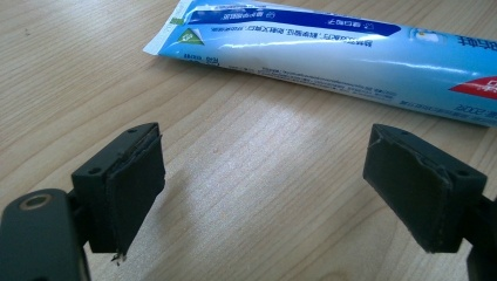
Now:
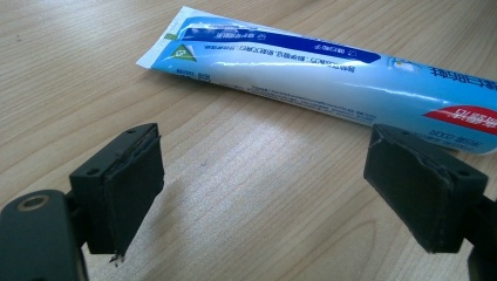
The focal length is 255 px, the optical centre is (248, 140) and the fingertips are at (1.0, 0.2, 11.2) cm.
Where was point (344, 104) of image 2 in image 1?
[361, 82]
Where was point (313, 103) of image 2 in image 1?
[328, 83]
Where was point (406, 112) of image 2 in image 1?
[429, 88]
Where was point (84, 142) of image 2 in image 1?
[97, 132]
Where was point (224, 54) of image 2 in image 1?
[232, 36]
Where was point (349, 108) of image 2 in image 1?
[367, 86]
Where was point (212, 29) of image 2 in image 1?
[219, 11]
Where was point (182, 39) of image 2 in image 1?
[188, 22]
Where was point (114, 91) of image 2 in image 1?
[123, 81]
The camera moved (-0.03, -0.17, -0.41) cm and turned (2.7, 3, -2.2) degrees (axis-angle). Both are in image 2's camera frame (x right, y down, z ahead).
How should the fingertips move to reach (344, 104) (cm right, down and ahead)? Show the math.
Same point in image 1: (361, 82)
Lens distortion: small
Without the rotation = (361, 82) rotated by (-2.7, -3, 2.2) degrees = (346, 100)
Disparity in y = 100 − 104 = -4 px, too small to triangulate
Depth by eye ≈ 13.0 cm
Right of the camera = (x − centre x) × depth ÷ focal length = (344 − 248) × 13.0 ÷ 255 = 4.9 cm
Down from the camera = (y − centre y) × depth ÷ focal length = (104 − 140) × 13.0 ÷ 255 = -1.8 cm
From the fingertips = (right, down, depth) − fingertips = (4.9, -1.8, 13.0) − (1.0, 0.2, 11.2) = (3.9, -2.0, 1.8) cm
Would closing now pinch that exact spot? no
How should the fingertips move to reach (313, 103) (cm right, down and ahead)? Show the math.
Same point in image 1: (328, 83)
Lens distortion: small
Without the rotation = (328, 83) rotated by (-2.7, -3, 2.2) degrees = (315, 99)
Disparity in y = 99 − 103 = -4 px, too small to triangulate
Depth by eye ≈ 13.5 cm
Right of the camera = (x − centre x) × depth ÷ focal length = (313 − 248) × 13.5 ÷ 255 = 3.4 cm
Down from the camera = (y − centre y) × depth ÷ focal length = (103 − 140) × 13.5 ÷ 255 = -2.0 cm
From the fingertips = (right, down, depth) − fingertips = (3.4, -2.0, 13.5) − (1.0, 0.2, 11.2) = (2.4, -2.2, 2.3) cm
Would closing now pinch that exact spot? no
